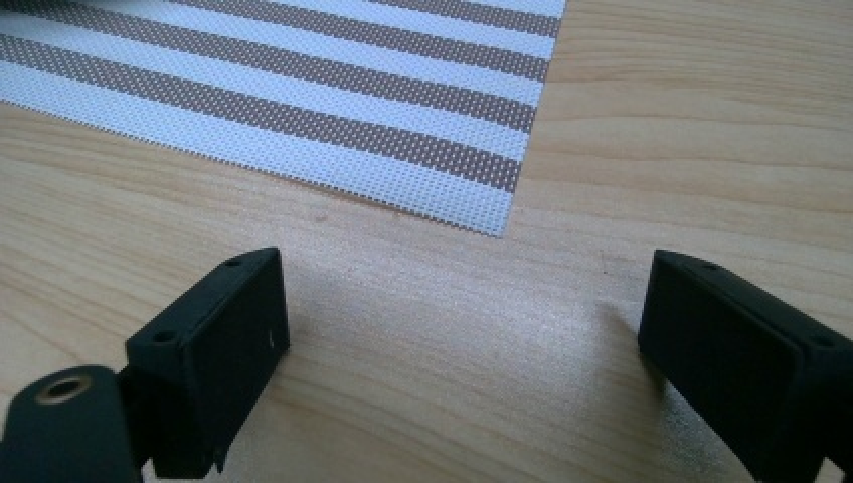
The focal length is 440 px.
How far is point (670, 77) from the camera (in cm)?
14.3
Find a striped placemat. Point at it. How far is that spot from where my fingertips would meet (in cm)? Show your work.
Where the fingertips would meet: at (460, 266), depth ≈ 11.2 cm
Striped placemat: at (365, 97), depth ≈ 13.7 cm
Ahead = object depth - fingertip depth = 13.7 - 11.2 = 2.5 cm
Right of the fingertips ≈ -2.8 cm
Down from the fingertips ≈ -5.1 cm
Straight-line distance = √(ahead² + right² + down²) = √(2.5² + (-2.8)² + (-5.1)²) = 6.3 cm
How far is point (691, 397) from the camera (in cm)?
7.5
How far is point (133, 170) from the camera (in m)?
0.123
